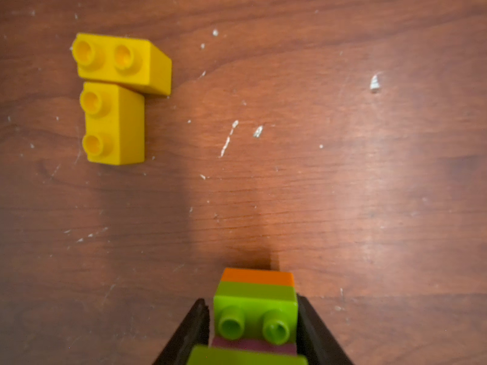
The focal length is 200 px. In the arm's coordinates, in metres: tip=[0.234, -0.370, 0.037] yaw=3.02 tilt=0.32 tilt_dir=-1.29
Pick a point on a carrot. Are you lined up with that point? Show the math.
Carrot: at (255, 311)
Where the gripper would land: (252, 304)
Offset right in the image: about 0.002 m
Offset up in the image: about 0.008 m (as if seen from straight overhead; perspective puts the point's pixel below the landing spot)
Image right, in the arm's axes = (cos(yaw), sin(yaw)) = (cos(3.02), sin(3.02)) = (-0.993, 0.121)
Image up, in the arm's axes = (-sin(yaw), cos(yaw)) = (-0.121, -0.993)
Move = offset right * image right + offset up * image up = 0.002 * (-0.993, 0.121) + 0.008 * (-0.121, -0.993) = (-0.003, -0.008) m
Goal = tip + move = (0.234, -0.370) + (-0.003, -0.008) = (0.231, -0.378) m
Length of the move = sqrt((-0.003)^2 + (-0.008)^2) = 0.009 m
Lined up (within 0.02 m)? 0.009 < 0.02, so yes
